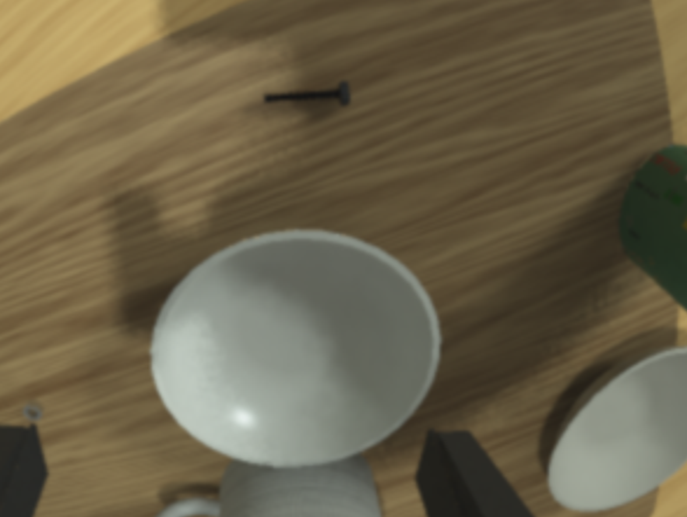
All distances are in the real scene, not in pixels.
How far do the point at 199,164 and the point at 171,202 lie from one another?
0.020 meters

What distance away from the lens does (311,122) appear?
8.70 inches

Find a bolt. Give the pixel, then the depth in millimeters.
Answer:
[314, 94], 210 millimeters

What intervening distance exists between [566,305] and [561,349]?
28 millimetres

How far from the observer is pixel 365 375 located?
0.267 m

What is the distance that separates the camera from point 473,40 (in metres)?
0.215

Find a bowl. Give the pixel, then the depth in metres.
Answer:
(295,347), 0.262 metres

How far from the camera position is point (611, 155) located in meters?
0.246

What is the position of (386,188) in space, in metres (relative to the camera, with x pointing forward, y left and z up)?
(0.238, -0.018, 0.029)

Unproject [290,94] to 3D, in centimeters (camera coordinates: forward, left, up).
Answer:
(20.9, 1.9, 6.2)

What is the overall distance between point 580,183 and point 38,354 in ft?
0.891

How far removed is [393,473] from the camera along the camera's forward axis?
0.316 m

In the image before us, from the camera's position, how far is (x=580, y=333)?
28.9 cm

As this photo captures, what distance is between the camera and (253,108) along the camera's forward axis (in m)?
0.215

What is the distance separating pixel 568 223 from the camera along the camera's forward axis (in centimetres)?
25.8
